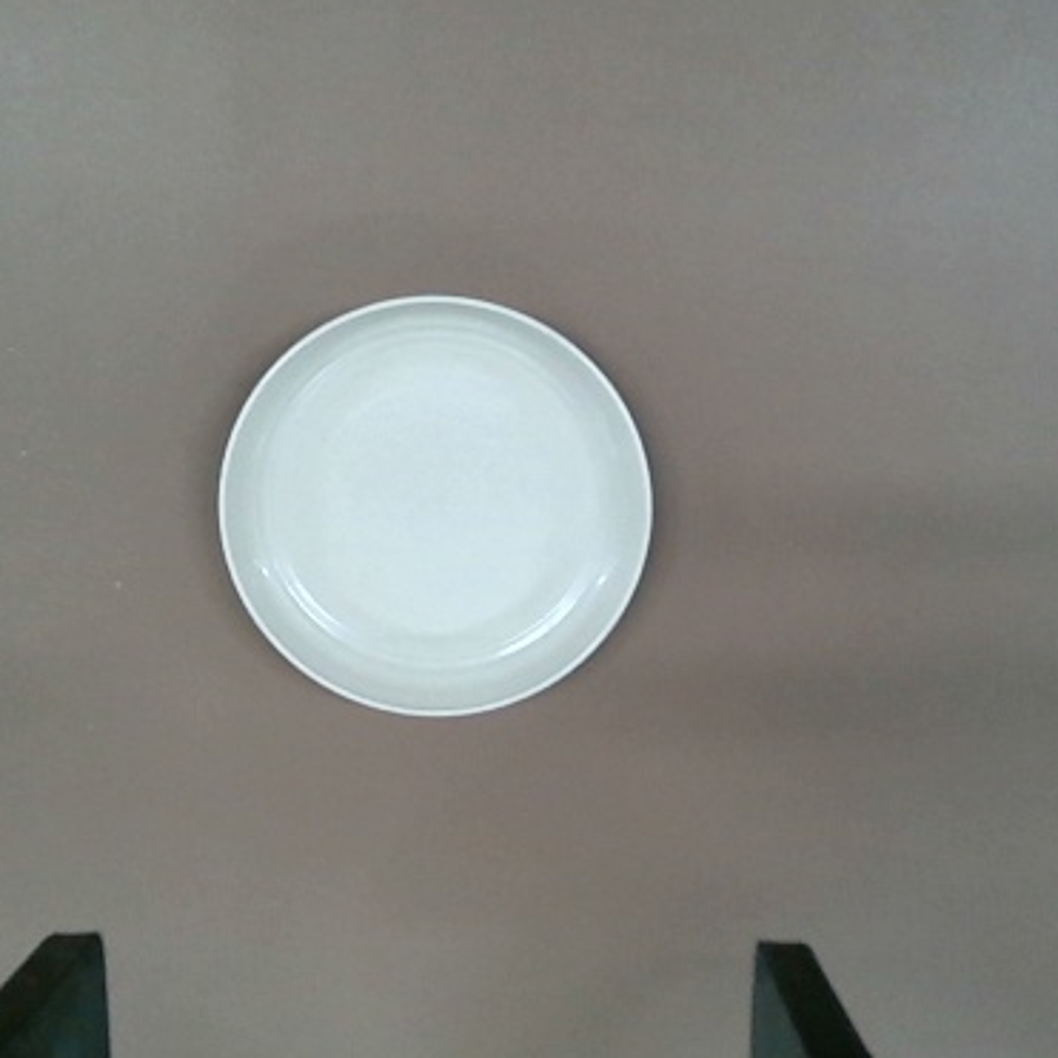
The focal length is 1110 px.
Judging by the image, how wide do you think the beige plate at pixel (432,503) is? Close to 20.0 cm.
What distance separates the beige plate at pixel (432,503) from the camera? That's 52.5 cm.
